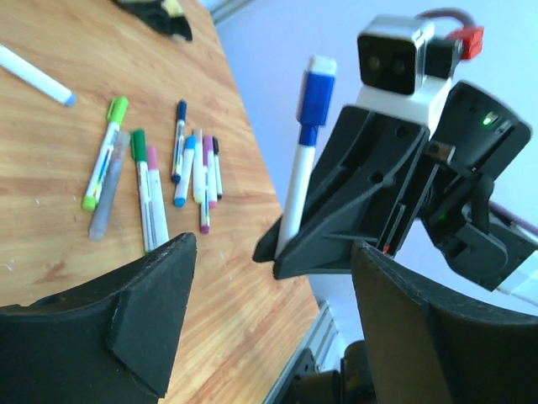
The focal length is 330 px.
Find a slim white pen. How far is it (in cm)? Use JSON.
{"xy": [318, 79], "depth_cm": 14.2}
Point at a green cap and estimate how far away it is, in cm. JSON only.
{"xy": [120, 103], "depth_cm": 33.1}
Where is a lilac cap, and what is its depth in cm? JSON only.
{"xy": [152, 151], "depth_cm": 34.9}
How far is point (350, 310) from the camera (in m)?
0.738
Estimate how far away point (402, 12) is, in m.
0.664
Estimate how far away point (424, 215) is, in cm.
28.2
